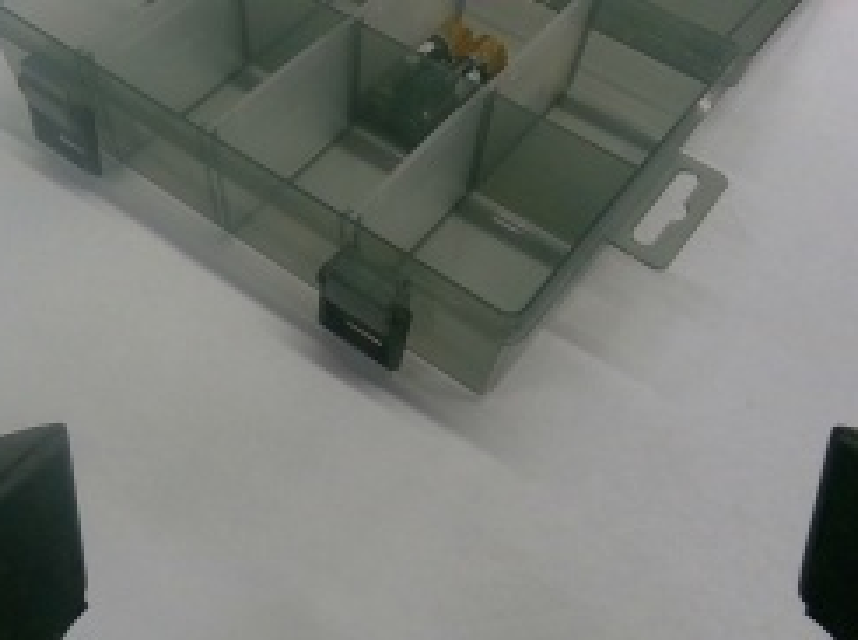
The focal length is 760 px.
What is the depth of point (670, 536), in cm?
19.6
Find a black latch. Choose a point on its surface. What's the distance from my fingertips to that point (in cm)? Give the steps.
Where the fingertips would meet: at (426, 477), depth ≈ 11.2 cm
Black latch: at (365, 313), depth ≈ 19.5 cm
Forward = object depth − fingertip depth = 19.5 − 11.2 = 8.3 cm
Right of the fingertips ≈ -0.9 cm
Down from the fingertips ≈ -3.6 cm
Total distance = √(forward² + right² + down²) = √(8.3² + (-0.9)² + (-3.6)²) = 9.1 cm
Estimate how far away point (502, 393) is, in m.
0.21
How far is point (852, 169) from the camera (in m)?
0.26
